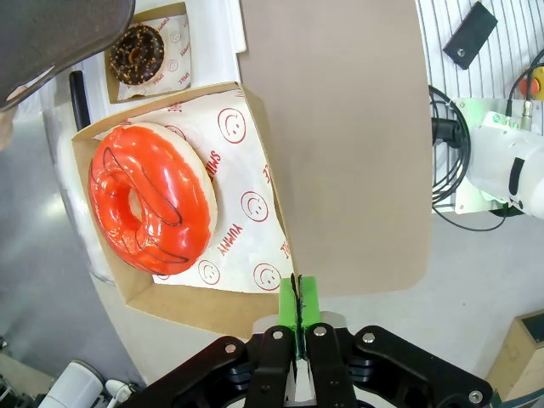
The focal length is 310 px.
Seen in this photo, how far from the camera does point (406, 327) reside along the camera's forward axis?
4.910 ft

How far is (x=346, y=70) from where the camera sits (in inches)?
15.36

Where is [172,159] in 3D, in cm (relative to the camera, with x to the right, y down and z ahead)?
(-4.5, -2.2, 13.5)

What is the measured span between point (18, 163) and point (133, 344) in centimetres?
152.8

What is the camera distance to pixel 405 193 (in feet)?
1.448

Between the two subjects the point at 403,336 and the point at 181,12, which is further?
the point at 403,336

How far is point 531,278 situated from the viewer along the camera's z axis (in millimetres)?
1299

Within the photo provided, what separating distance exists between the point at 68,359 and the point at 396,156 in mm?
3217

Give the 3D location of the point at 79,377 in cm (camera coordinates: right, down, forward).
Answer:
(-172.5, 152.4, 208.6)

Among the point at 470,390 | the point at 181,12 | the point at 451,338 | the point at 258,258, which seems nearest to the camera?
the point at 470,390

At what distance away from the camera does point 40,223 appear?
1691mm

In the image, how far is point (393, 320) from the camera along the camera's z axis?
4.884 feet

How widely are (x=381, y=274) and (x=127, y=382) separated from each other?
8.671 feet

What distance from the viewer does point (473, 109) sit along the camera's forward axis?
19.24 inches

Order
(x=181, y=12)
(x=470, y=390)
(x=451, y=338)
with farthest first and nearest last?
(x=451, y=338) > (x=181, y=12) > (x=470, y=390)

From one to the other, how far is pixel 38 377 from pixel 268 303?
14.259ft

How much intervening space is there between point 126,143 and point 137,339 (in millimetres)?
2215

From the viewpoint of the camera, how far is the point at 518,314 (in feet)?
4.583

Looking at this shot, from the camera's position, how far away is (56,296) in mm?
1922

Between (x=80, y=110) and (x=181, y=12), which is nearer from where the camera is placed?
(x=80, y=110)

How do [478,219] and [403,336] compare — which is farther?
[403,336]

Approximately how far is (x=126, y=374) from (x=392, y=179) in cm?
264.7

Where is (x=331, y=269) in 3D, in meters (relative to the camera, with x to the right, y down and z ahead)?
(0.100, 0.103, 0.503)
